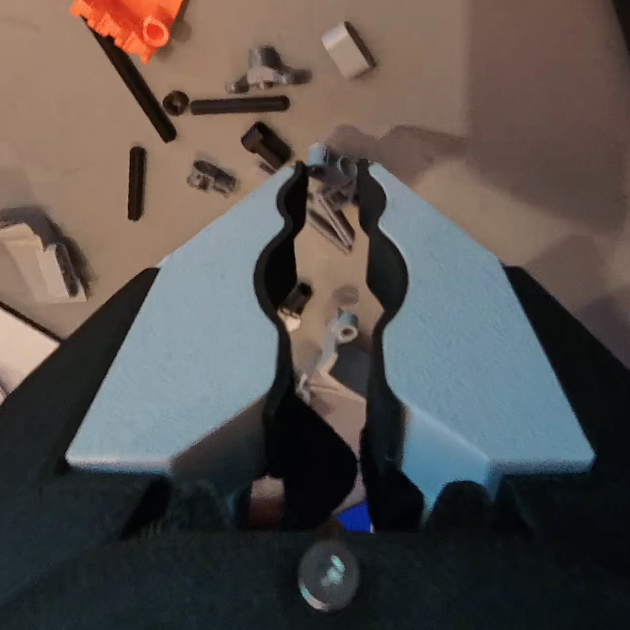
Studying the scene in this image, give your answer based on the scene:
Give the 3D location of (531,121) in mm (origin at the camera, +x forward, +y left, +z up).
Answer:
(150, -69, 62)

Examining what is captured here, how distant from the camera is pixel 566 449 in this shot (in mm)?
67

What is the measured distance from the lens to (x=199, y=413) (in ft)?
0.24

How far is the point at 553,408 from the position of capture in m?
0.07

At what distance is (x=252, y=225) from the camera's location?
10.4 centimetres

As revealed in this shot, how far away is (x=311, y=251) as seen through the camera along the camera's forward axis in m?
0.20

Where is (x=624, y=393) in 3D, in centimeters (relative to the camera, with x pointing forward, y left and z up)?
(7.3, -4.4, -1.0)

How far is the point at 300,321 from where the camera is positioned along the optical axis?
224mm

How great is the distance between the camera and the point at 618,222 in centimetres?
17.3

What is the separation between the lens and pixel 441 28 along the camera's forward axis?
133 millimetres

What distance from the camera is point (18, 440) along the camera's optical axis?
0.233ft
